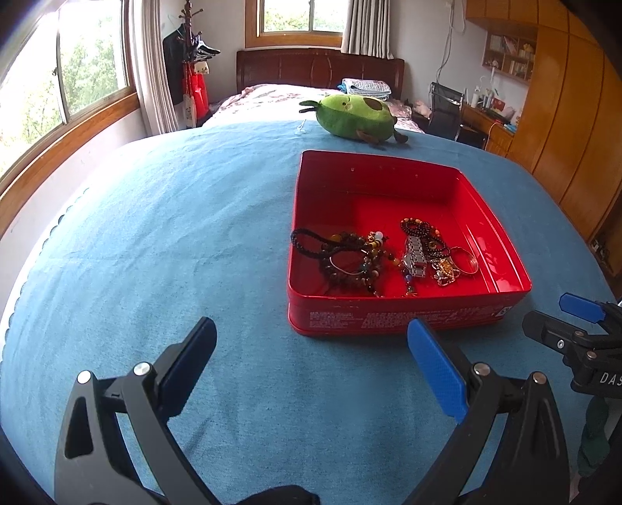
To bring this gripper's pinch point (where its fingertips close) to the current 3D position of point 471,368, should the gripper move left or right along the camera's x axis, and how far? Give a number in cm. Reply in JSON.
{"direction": "right", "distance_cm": 5.6}

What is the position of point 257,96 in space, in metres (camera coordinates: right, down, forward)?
(-0.510, -1.472, 1.793)

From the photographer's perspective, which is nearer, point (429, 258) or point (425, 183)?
point (429, 258)

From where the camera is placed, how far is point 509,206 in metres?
0.385

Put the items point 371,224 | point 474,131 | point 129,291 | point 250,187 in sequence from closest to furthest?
1. point 129,291
2. point 371,224
3. point 250,187
4. point 474,131

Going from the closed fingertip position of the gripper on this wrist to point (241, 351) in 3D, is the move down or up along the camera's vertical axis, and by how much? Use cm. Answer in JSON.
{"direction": "down", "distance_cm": 5.0}

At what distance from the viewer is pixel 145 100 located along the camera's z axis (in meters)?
1.151

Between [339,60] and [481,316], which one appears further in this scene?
[339,60]

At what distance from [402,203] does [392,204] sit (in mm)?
20

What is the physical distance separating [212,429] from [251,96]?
238.3 centimetres

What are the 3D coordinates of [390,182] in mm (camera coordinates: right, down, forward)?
(118, -114, 344)

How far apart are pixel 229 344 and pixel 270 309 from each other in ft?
0.175

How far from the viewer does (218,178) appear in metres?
0.377

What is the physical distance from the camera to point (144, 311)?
0.210 metres

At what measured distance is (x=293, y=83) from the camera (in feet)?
6.747

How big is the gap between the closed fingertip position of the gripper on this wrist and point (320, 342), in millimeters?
89

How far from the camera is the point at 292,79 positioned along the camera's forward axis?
2.026m

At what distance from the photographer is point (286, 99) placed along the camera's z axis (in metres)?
1.812

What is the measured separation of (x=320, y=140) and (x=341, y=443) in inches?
20.95

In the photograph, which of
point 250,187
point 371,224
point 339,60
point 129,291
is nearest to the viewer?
point 129,291

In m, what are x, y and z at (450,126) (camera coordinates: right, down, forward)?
(1.292, -1.235, 1.740)

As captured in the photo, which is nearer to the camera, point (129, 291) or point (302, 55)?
point (129, 291)

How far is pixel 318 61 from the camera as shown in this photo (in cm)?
188.9

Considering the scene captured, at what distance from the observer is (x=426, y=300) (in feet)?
0.554

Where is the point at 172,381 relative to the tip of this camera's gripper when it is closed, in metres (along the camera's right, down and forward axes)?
(-0.049, 0.008, -0.066)

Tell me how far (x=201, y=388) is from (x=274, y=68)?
275.6cm

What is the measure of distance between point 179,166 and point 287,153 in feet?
0.745
